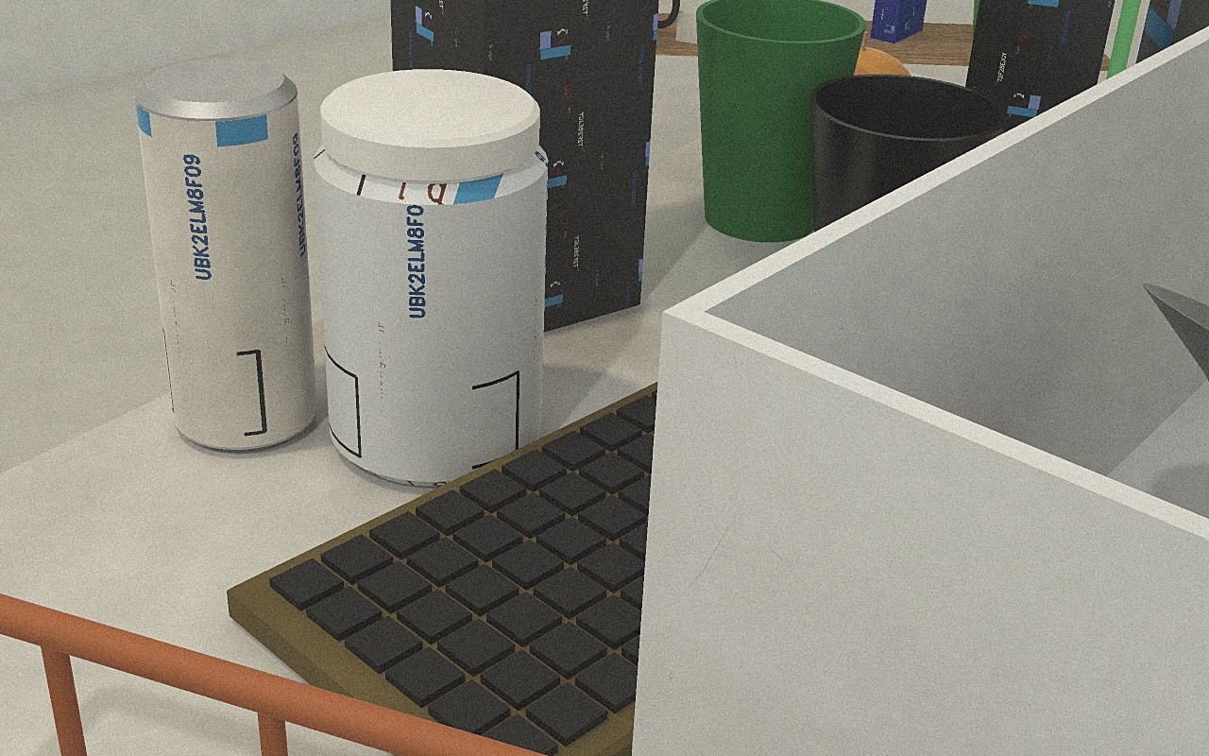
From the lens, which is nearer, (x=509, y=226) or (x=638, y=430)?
(x=509, y=226)

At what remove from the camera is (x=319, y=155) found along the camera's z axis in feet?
1.62

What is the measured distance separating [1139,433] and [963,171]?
25.0 cm

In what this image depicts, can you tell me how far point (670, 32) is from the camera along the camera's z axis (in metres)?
2.01

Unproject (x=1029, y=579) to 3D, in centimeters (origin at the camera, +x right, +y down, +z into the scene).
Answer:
(7.2, 3.4, 25.0)

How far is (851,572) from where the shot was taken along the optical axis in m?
0.28

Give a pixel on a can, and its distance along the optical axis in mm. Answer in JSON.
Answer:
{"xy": [229, 250], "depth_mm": 498}

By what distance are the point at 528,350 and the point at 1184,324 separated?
241mm

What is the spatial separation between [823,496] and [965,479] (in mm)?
31

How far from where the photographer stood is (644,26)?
0.59 metres

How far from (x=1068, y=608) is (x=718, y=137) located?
0.48m

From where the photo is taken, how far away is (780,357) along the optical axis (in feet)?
0.88

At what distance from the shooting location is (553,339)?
628 mm

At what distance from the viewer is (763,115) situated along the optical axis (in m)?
0.68

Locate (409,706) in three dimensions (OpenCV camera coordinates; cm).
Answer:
(-5.4, 9.1, 41.1)

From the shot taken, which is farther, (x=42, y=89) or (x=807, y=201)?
(x=42, y=89)

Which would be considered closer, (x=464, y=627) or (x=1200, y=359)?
(x=1200, y=359)

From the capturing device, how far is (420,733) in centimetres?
28.0

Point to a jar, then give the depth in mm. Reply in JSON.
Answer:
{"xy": [432, 271], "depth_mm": 480}
